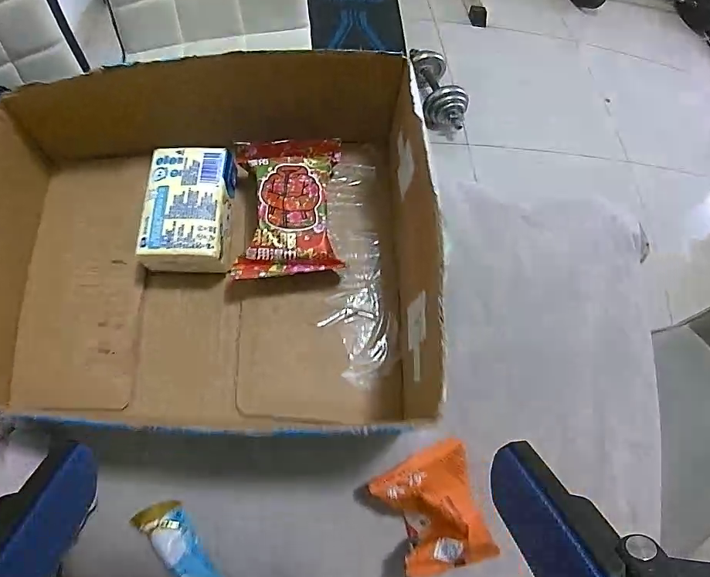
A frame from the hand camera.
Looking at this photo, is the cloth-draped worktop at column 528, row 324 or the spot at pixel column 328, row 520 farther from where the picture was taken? the cloth-draped worktop at column 528, row 324
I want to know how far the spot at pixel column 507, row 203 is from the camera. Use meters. ~0.396 m
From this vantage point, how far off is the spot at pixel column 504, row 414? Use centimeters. ~33.7 cm
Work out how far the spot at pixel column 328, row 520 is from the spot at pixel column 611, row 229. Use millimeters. ~350 mm
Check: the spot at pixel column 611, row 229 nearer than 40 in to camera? yep
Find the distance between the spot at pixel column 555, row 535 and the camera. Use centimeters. ~7.8 cm
